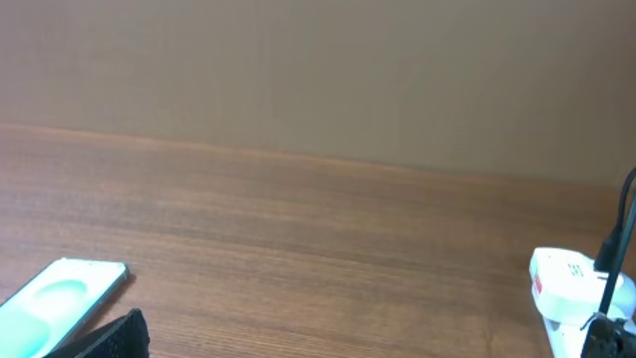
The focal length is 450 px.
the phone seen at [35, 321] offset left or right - Left: 0.242 m.
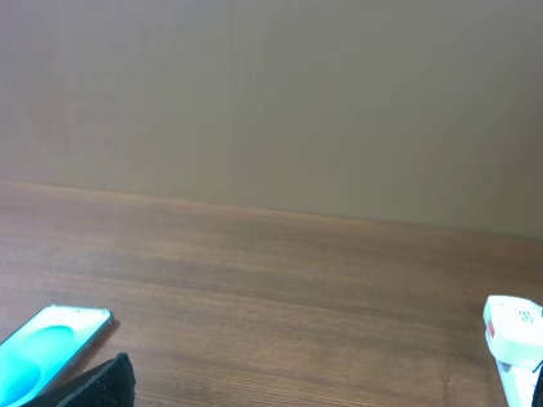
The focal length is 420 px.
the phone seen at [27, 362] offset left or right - Left: 0.243 m.
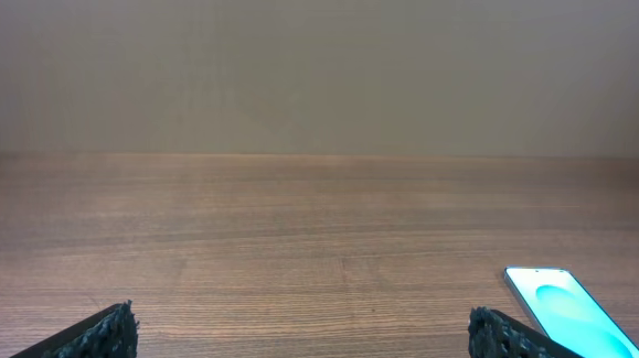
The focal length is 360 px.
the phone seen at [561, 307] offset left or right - Right: 0.232 m.
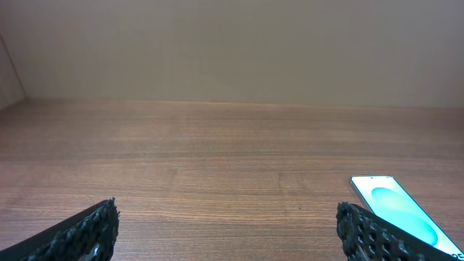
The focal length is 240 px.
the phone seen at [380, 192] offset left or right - Right: 0.217 m.
